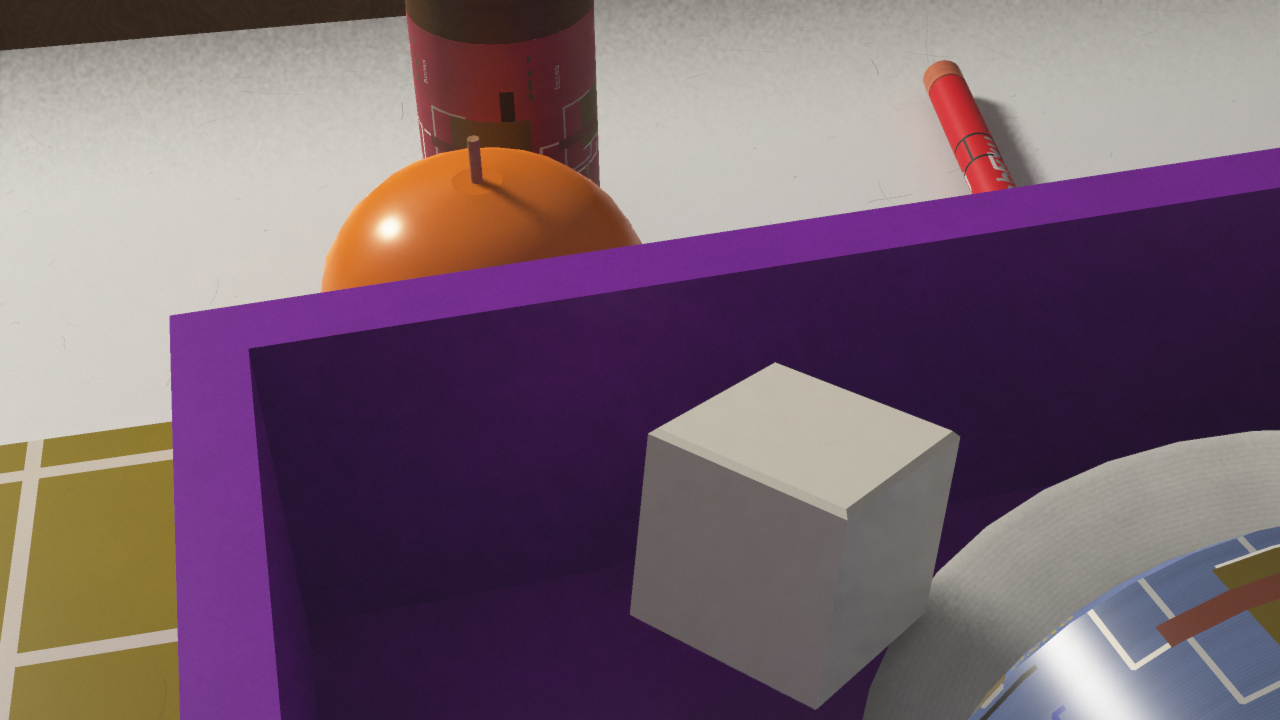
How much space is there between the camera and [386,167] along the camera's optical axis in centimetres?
46.6

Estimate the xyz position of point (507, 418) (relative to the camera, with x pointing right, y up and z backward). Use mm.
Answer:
(-25, -11, -303)

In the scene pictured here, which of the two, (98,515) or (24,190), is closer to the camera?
(98,515)

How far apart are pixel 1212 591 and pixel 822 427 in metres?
0.090

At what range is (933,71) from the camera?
48.5 cm

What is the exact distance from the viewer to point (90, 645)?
32.5 cm

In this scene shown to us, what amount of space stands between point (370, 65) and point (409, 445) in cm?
24.3

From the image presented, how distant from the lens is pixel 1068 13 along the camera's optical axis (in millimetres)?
536

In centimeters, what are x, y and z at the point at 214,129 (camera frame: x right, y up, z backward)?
(-12.9, 7.0, -48.4)

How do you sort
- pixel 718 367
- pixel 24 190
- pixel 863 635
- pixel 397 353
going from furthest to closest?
pixel 24 190
pixel 718 367
pixel 397 353
pixel 863 635

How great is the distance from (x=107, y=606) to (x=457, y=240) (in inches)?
4.20

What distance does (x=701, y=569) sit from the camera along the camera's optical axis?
24.1 centimetres

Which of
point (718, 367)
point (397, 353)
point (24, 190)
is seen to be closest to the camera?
point (397, 353)

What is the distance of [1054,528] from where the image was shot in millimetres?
274

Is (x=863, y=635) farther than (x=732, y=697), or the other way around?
(x=732, y=697)

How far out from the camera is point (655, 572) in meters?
0.247

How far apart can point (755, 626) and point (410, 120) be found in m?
0.286

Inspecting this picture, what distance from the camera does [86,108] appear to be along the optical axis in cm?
49.4

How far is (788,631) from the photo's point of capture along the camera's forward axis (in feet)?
0.769

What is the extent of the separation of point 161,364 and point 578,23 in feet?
0.439

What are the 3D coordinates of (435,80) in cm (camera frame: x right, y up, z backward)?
(-4.8, 6.5, -37.3)

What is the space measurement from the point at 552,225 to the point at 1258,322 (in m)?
0.150
